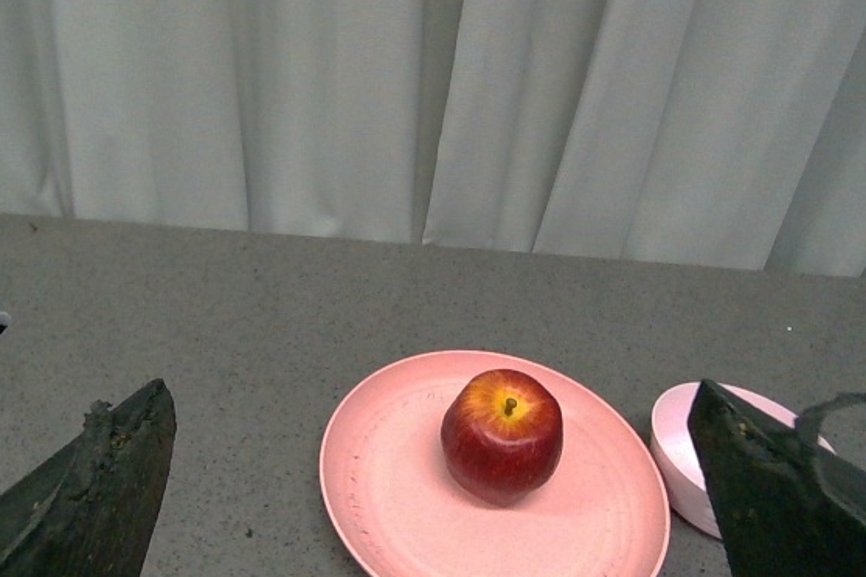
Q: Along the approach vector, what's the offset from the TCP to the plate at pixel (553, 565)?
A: 16.5 cm.
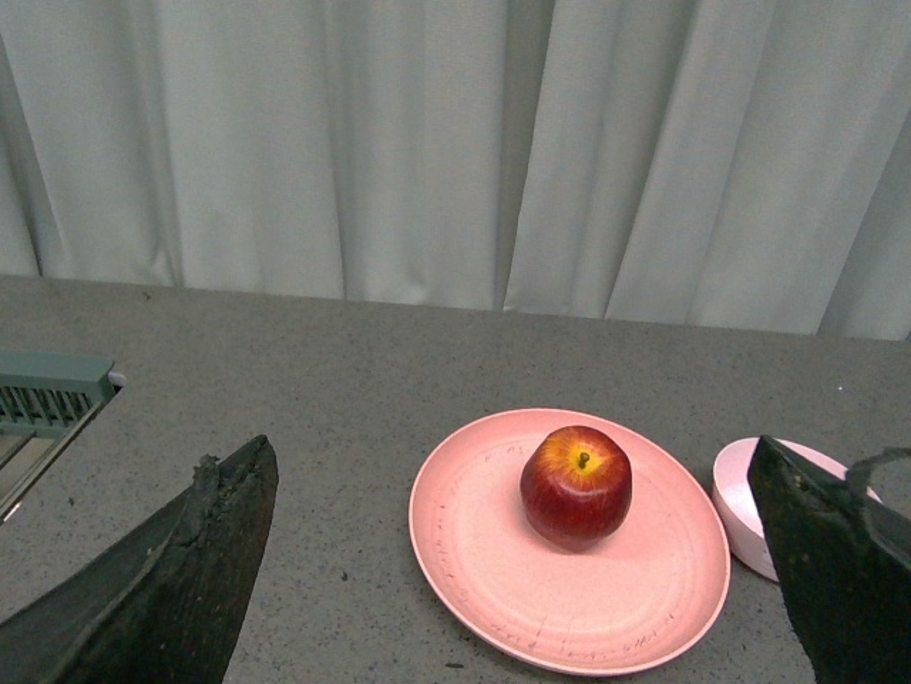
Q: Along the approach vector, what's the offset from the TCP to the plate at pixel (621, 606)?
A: 16.5 cm.
